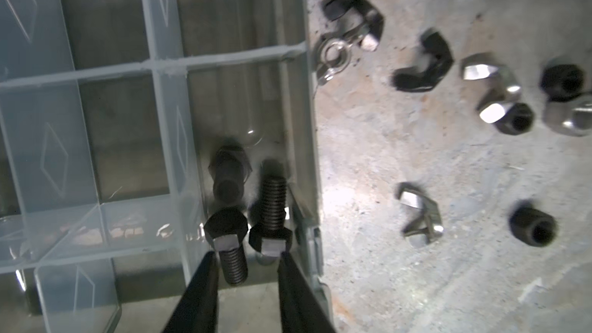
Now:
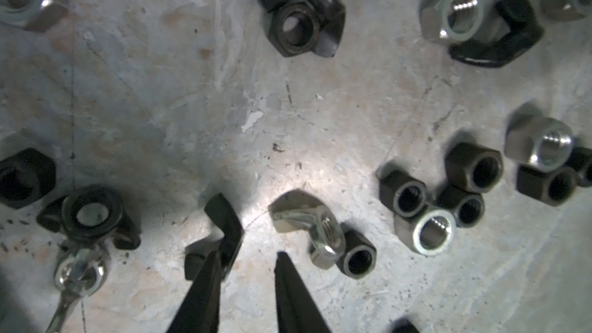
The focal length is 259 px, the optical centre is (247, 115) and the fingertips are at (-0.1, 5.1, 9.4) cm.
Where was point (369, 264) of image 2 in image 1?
[529, 125]
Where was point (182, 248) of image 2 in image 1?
[394, 69]
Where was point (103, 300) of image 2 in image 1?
[331, 88]
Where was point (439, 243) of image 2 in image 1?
[588, 126]
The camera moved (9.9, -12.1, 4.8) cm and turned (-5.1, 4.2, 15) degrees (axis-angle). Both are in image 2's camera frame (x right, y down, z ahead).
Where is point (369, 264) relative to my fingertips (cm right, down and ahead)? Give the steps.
Same point in image 1: (529, 125)
Lens distortion: small
Without the rotation = (529, 125) rotated by (5.1, -4.2, -15) degrees = (484, 36)
Disparity in y = 36 - 264 = -228 px
Pixels from centre = 36 - 115 = -79 px
Depth = (focal length * move down - pixels from centre * move ahead) / disparity = (259 * (-12.1) - (-79) * 4.8) / (-228) = (-3133.9 - (-379.2)) / (-228) = -2754.7 / (-228) = 12.1 cm
Right of the camera: about 5.7 cm
Down from the camera: about 6.6 cm
From the fingertips = (right, down, depth) - fingertips = (5.7, 6.6, 12.1) - (-0.1, 5.1, 9.4) = (5.8, 1.5, 2.7) cm
Between the fingers? no
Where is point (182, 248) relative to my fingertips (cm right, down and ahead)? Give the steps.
Same point in image 1: (394, 69)
Lens distortion: small
Without the rotation = (394, 69) rotated by (5.1, -4.2, -15) degrees = (354, 13)
Disparity in y = 13 - 248 = -235 px
Pixels from centre = 13 - 115 = -102 px
Depth = (focal length * move down - pixels from centre * move ahead) / disparity = (259 * (-12.1) - (-102) * 4.8) / (-235) = (-3133.9 - (-489.6)) / (-235) = -2644.3 / (-235) = 11.3 cm
Right of the camera: about -2.8 cm
Down from the camera: about 5.4 cm
From the fingertips = (right, down, depth) - fingertips = (-2.8, 5.4, 11.3) - (-0.1, 5.1, 9.4) = (-2.7, 0.3, 1.9) cm
Between the fingers? maybe
